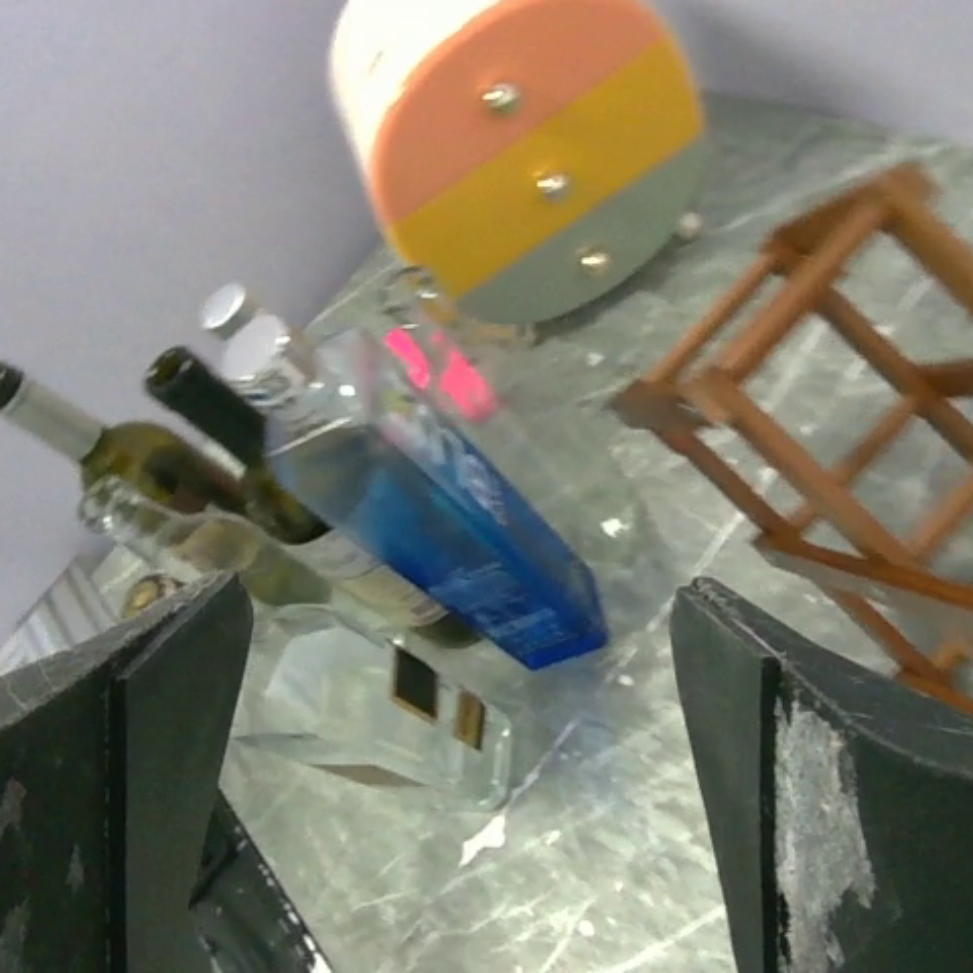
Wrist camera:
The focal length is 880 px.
1. How far is the bottle at (x=183, y=384) from my fingertips (cm)?
30.2 cm
